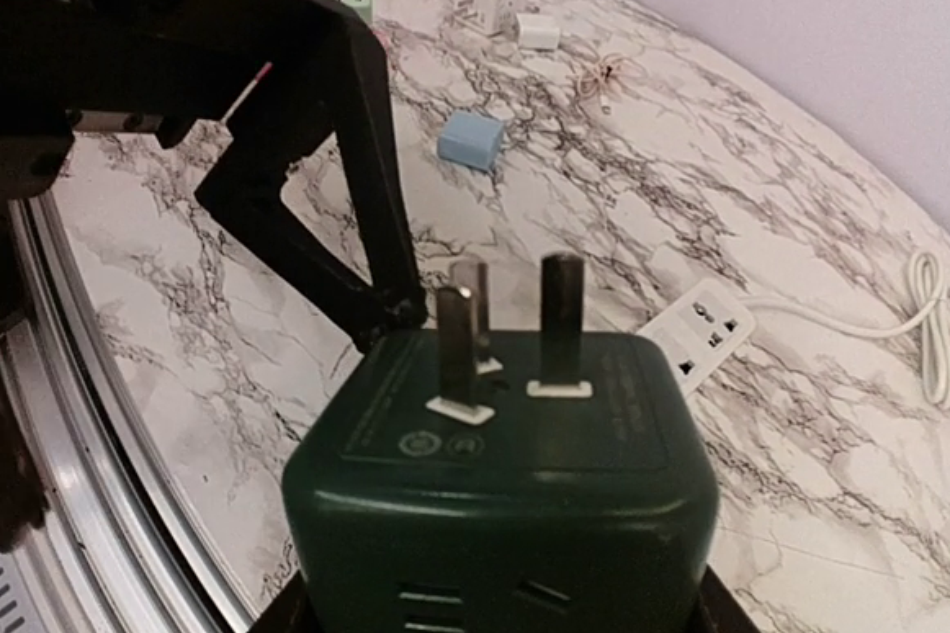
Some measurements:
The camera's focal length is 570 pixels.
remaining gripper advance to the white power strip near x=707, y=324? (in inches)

roughly 9.2 inches

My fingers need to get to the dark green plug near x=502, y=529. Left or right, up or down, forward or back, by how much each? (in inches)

0.1 inches to the right, 1.5 inches up and 0.7 inches back

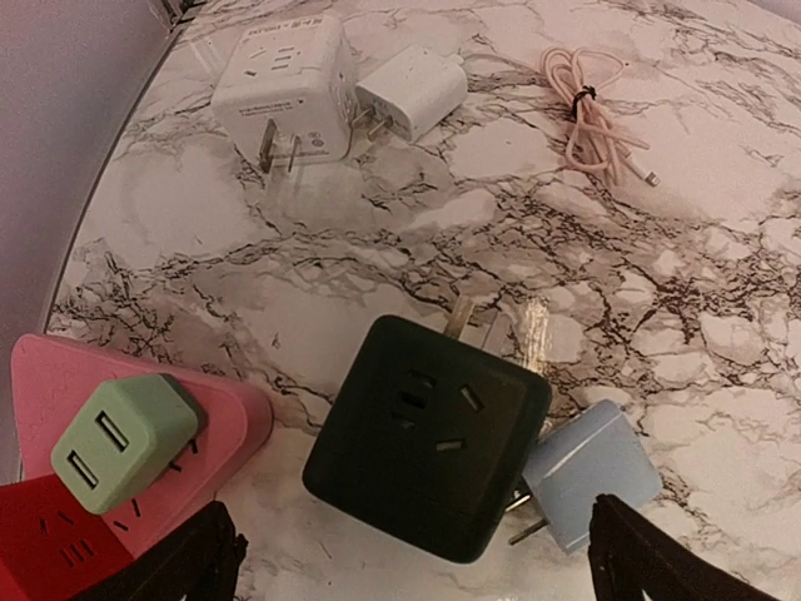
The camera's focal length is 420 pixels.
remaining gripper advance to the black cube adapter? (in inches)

roughly 0.9 inches

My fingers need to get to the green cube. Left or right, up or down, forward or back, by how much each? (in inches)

3.0 inches to the left, 0.7 inches up and 0.5 inches forward

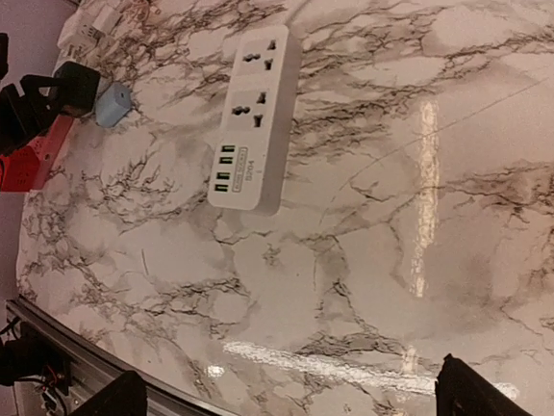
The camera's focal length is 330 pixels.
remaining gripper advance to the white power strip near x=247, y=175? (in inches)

roughly 6.7 inches

